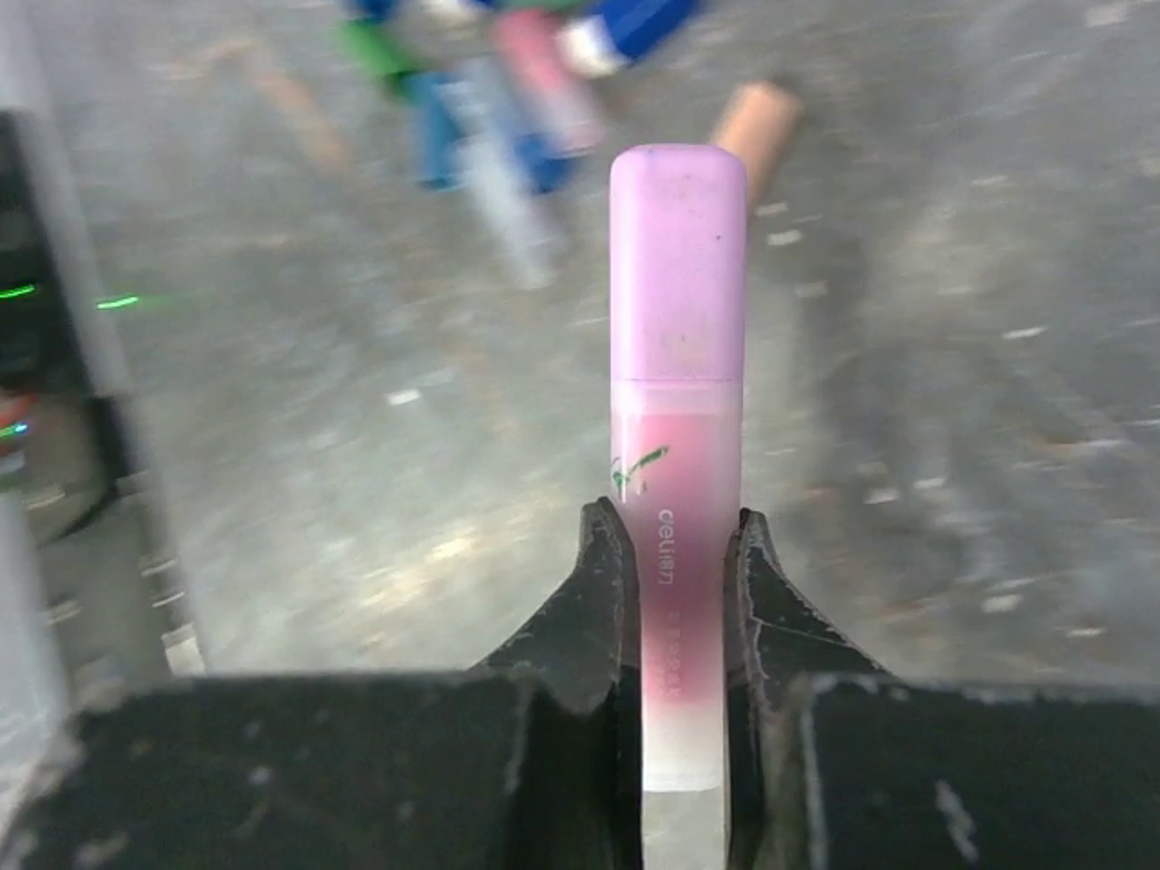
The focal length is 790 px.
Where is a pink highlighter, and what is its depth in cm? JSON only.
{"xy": [678, 182], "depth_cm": 13.0}
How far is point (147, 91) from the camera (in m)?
0.310
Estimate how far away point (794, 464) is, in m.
0.177
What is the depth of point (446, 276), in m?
0.230
